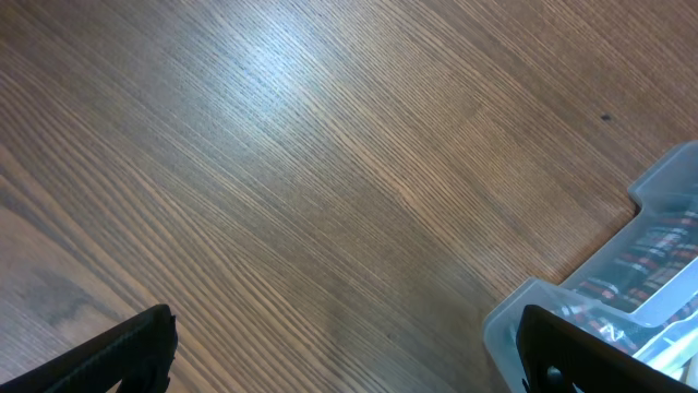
Query: What's the range from the camera to the point at [558, 165]?
Result: From the lens, the point at [558, 165] is about 285 millimeters away.
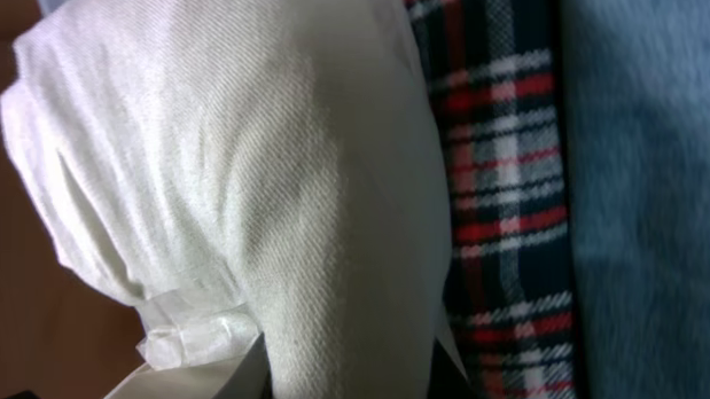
Query: What's the range from the camera to the point at [584, 39]?
Result: From the lens, the point at [584, 39] is about 84 millimeters away.
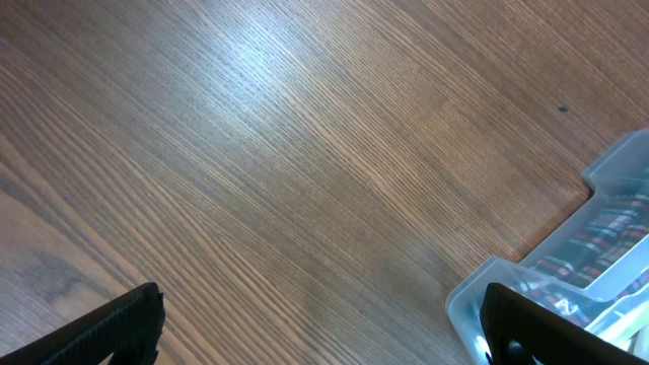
Query: What's the range from the camera to the point at [376, 134]?
Result: From the lens, the point at [376, 134] is about 284 millimeters away.
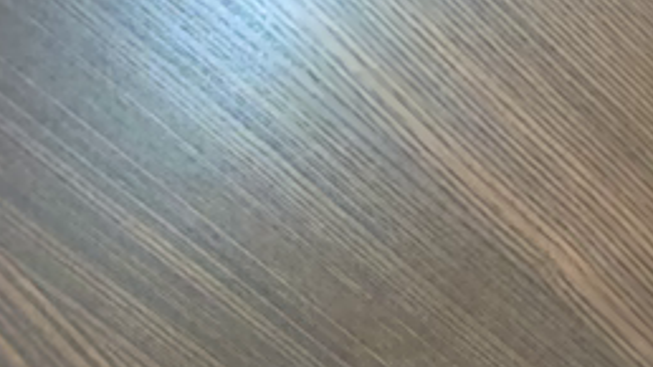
Query: What's the range from the camera to the point at [13, 175]?
Result: From the lens, the point at [13, 175] is about 303 millimeters away.
